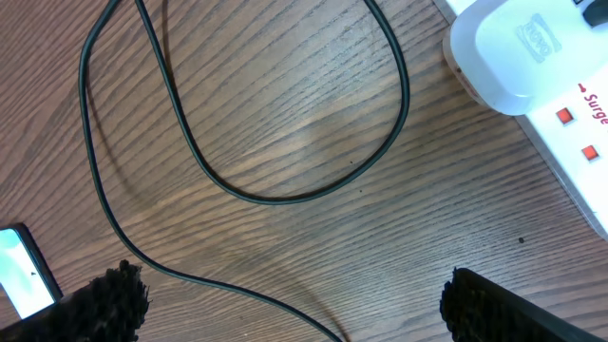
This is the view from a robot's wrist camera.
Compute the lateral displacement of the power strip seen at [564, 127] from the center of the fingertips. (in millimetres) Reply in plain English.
The horizontal offset in the image from the tool tip to the power strip seen at [564, 127] is 126mm to the right.
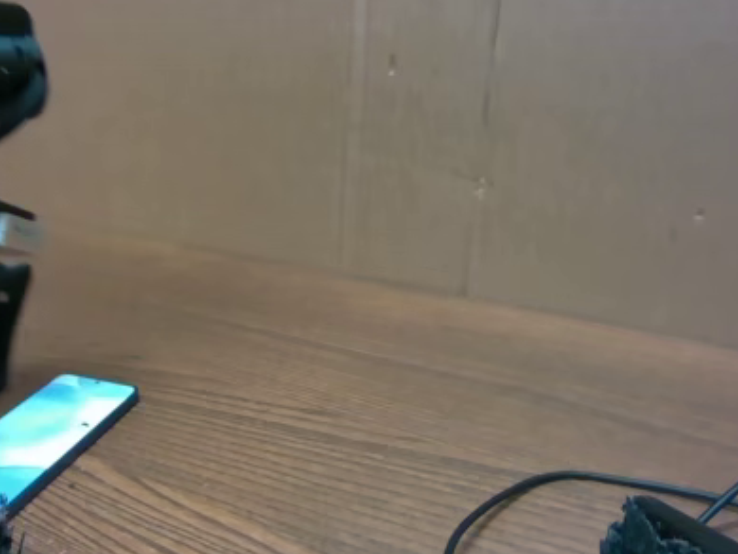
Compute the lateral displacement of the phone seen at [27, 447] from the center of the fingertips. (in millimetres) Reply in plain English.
The horizontal offset in the image from the tool tip to the phone seen at [27, 447] is 198mm to the left.
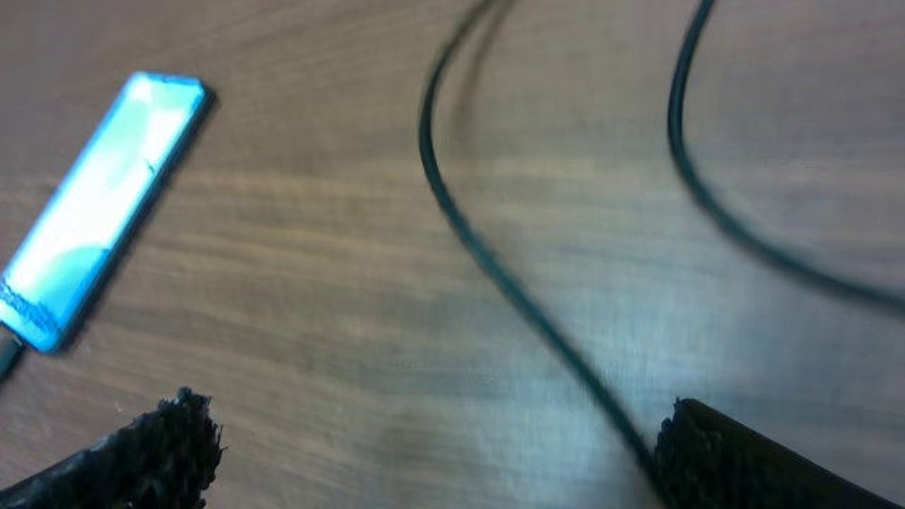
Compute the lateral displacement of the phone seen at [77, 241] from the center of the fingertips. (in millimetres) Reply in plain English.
The horizontal offset in the image from the tool tip to the phone seen at [77, 241] is 197mm to the left.
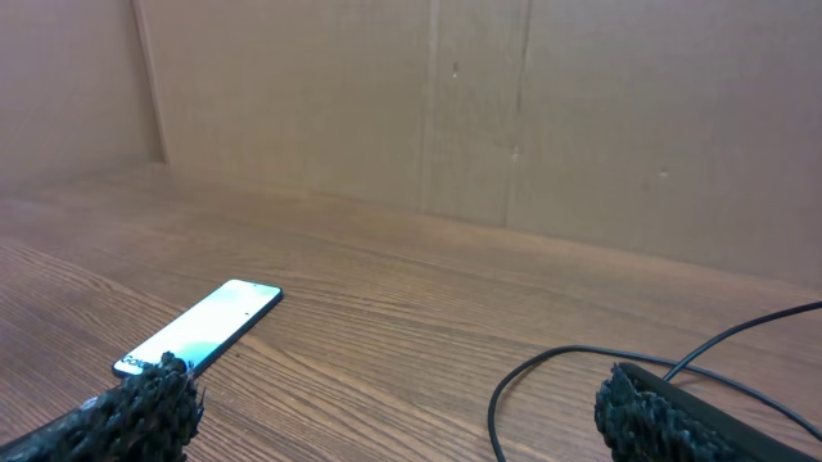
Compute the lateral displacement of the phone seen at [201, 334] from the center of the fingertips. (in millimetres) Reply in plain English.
The horizontal offset in the image from the tool tip to the phone seen at [201, 334] is 202mm to the left.
